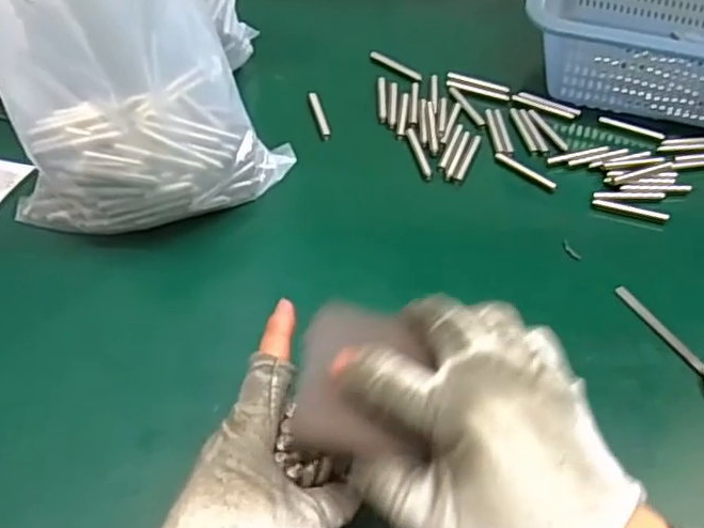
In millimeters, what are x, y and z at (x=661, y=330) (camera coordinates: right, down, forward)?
(204, 44, 416)

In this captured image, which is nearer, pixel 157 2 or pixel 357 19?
pixel 157 2

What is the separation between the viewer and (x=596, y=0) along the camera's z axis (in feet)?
2.229

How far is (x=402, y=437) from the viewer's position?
285 millimetres

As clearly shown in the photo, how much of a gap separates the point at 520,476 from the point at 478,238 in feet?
0.823

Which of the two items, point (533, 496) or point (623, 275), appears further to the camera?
point (623, 275)

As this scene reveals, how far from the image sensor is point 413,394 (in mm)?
283

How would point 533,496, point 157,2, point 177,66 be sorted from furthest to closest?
point 177,66 > point 157,2 > point 533,496

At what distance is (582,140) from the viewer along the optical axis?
552mm

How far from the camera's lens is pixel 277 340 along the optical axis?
35.6 centimetres

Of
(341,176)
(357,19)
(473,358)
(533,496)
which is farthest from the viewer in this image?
(357,19)

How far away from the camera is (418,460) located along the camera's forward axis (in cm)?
28.2

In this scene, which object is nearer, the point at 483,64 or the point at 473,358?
the point at 473,358

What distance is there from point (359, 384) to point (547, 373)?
8.3cm

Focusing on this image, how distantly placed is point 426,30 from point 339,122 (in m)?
0.192

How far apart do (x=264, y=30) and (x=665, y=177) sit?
1.344ft

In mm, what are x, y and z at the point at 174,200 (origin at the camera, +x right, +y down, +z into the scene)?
(-110, -42, 473)

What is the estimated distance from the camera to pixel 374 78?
0.623 m

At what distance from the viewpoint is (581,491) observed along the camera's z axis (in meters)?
0.257

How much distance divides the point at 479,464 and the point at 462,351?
0.171ft

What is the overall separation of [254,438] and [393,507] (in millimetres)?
74

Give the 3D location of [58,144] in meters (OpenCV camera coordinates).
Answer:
(-0.177, -0.076, 0.470)

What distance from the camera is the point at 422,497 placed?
276mm
